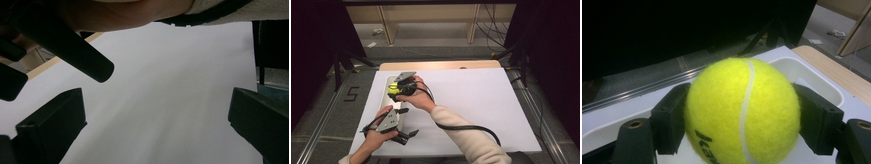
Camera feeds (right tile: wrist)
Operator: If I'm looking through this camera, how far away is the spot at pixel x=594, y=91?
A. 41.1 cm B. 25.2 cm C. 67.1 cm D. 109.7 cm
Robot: D. 109.7 cm
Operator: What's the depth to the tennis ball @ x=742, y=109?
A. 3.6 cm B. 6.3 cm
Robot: B. 6.3 cm
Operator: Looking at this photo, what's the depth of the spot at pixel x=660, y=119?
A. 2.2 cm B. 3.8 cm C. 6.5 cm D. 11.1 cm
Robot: C. 6.5 cm
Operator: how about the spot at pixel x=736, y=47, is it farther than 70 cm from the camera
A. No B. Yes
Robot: B. Yes
